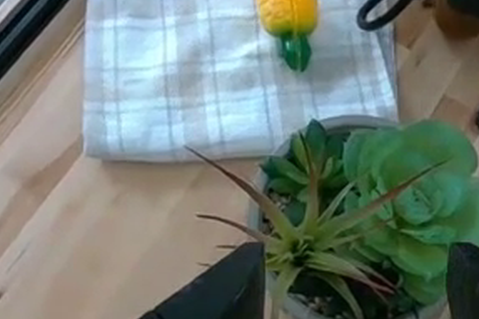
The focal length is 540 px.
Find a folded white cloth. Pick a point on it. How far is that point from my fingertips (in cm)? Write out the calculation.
Where the fingertips would meet: pixel (367, 271), depth ≈ 11.0 cm
Folded white cloth: pixel (197, 55), depth ≈ 44.0 cm
Ahead = object depth − fingertip depth = 44.0 − 11.0 = 33.0 cm
Right of the fingertips ≈ -10.7 cm
Down from the fingertips ≈ -11.7 cm
Straight-line distance = √(ahead² + right² + down²) = √(33.0² + (-10.7)² + (-11.7)²) = 36.6 cm
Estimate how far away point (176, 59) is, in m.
0.436
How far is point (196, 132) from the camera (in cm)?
42.2
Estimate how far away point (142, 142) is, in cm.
41.6
